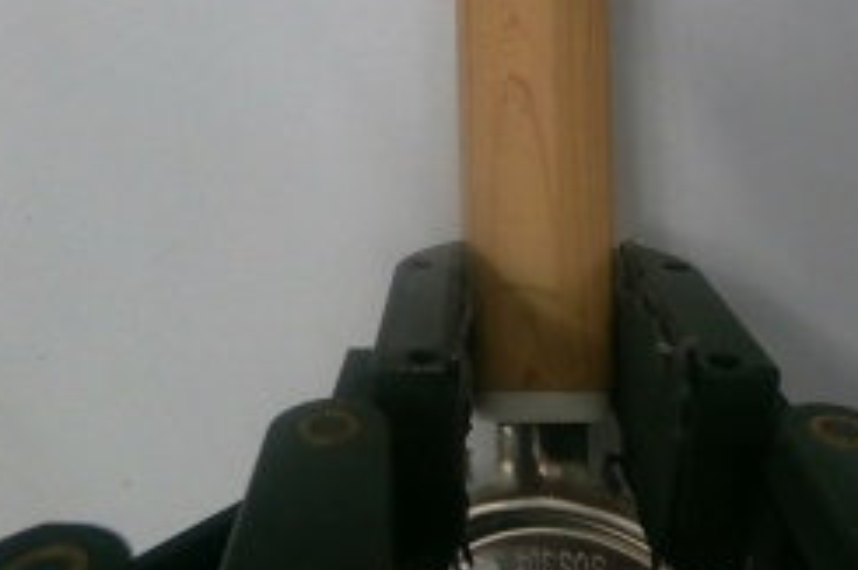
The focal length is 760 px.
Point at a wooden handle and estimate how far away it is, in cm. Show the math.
Location: (534, 19)
Edges: (465, 125), (609, 122)
Span in the image = √((609 − 465)² + (125 − 122)²) = 144 px
True span ≈ 1.7 cm
Depth = focal length × true span / span in the image = 760 × 1.7 / 144 = 9.0 cm
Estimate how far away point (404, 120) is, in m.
0.125
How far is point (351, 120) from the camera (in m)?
0.127
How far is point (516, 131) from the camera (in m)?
0.091
